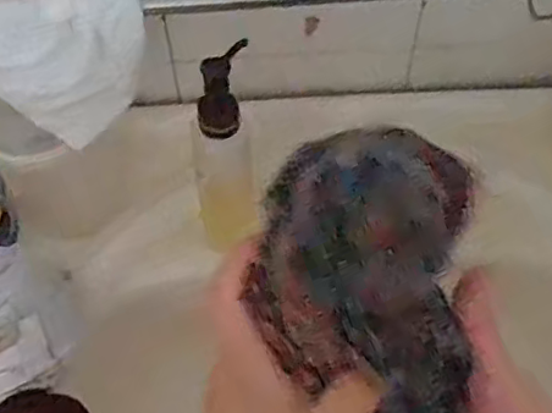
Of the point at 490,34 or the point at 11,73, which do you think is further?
the point at 490,34

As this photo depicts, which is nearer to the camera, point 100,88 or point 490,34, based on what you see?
point 100,88

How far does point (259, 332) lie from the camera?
13.09 inches

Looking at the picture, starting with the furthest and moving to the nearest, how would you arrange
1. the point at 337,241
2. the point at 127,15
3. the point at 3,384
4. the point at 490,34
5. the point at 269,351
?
the point at 490,34 > the point at 3,384 > the point at 127,15 > the point at 269,351 > the point at 337,241

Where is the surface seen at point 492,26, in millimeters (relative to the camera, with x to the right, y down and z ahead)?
(177, -147, 590)

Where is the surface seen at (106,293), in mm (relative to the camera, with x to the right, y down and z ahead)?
(-122, 62, 537)

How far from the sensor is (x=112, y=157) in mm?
612

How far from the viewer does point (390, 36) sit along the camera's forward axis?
0.604m

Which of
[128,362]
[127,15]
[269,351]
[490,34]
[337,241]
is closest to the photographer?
[337,241]

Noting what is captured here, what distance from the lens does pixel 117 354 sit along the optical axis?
52.6 centimetres

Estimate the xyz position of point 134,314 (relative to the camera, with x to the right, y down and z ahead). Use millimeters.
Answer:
(-103, 78, 543)

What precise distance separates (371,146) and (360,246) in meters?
0.044

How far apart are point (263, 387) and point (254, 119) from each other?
12.94 inches

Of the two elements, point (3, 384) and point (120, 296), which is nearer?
point (3, 384)

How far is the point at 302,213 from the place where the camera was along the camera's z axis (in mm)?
316

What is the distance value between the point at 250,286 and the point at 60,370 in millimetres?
221

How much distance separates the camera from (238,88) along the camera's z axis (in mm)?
612

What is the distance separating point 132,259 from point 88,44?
0.674 feet

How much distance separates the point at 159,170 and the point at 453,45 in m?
0.274

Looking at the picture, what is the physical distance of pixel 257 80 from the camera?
61.0 cm

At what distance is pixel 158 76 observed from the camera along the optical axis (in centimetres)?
59.3

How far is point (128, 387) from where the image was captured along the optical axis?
1.716 ft

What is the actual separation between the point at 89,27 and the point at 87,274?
21.1cm
